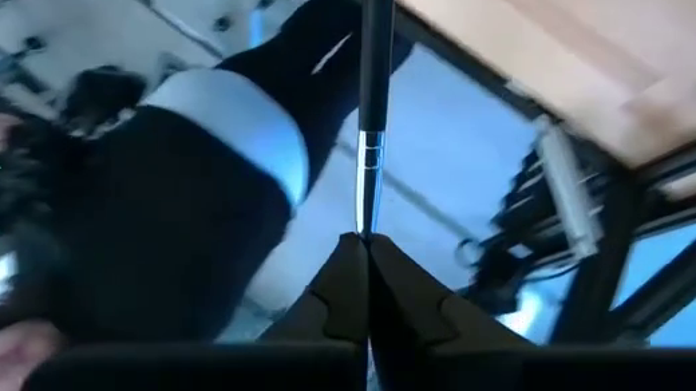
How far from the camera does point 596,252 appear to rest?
0.428 metres

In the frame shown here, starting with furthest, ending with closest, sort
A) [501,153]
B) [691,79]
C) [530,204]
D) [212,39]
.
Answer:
[212,39], [501,153], [530,204], [691,79]

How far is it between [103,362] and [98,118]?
71.55 inches

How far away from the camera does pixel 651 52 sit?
370 millimetres

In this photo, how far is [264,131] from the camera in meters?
0.685

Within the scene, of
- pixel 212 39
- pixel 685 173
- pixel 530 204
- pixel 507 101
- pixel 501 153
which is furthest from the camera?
pixel 212 39

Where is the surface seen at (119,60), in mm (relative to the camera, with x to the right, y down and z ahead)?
(-1711, -1007, 3128)

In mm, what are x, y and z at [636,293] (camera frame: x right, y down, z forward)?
(218, 74, 341)

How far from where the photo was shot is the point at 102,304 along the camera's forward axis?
54.3 cm

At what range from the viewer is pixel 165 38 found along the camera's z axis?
2517 mm

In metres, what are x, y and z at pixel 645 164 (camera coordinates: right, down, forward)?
(0.303, -0.032, 0.454)

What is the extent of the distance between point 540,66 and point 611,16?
0.078 meters

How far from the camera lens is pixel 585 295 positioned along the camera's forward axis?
15.89 inches

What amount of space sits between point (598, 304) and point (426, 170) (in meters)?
1.783

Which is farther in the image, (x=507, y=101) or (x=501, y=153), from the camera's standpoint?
(x=501, y=153)

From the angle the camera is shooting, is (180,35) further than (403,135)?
Yes

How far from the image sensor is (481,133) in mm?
1756

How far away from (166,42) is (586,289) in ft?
8.849

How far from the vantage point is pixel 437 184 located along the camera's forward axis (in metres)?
2.183

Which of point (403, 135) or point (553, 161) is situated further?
point (403, 135)

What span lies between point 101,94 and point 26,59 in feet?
9.645

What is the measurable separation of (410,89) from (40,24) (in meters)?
3.519

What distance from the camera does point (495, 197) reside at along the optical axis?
2015 mm
